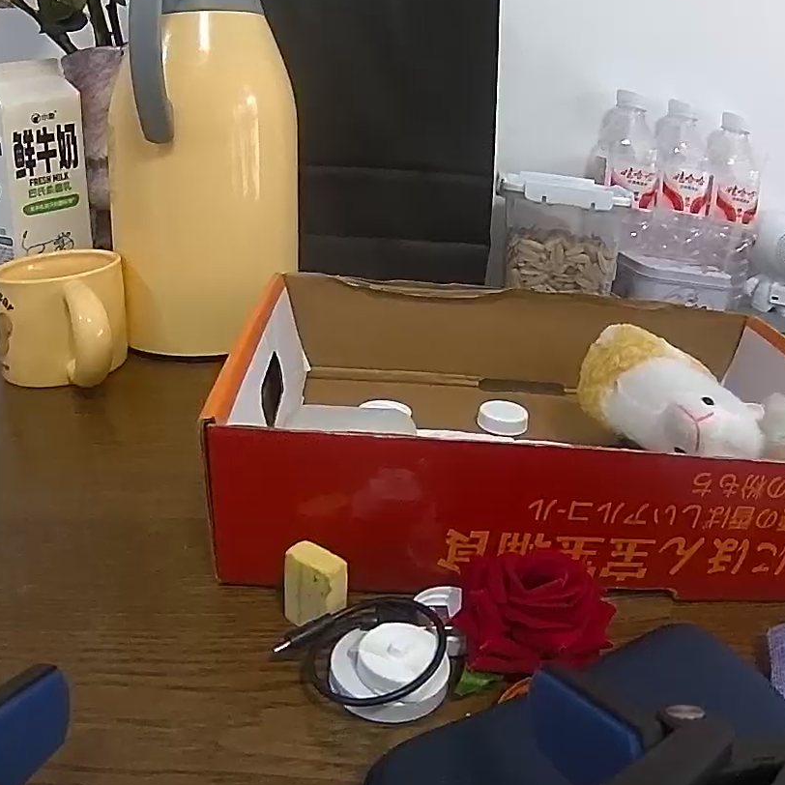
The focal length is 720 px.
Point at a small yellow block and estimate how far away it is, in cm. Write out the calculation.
Pixel: (312, 572)
Edge pixels: (316, 544), (316, 617)
Span in pixels = 617 − 544 = 73 px
Physical span ≈ 2.6 cm
Depth = focal length × physical span ÷ span in pixels = 720 × 2.6 ÷ 73 = 25.6 cm
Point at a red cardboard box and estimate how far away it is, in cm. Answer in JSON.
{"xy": [409, 507], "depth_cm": 25.7}
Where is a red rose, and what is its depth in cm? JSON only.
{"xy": [527, 612], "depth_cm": 22.9}
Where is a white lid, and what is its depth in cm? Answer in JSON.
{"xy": [543, 188], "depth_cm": 54.7}
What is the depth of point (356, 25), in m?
0.514
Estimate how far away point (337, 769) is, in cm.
21.0
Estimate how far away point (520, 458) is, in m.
0.242
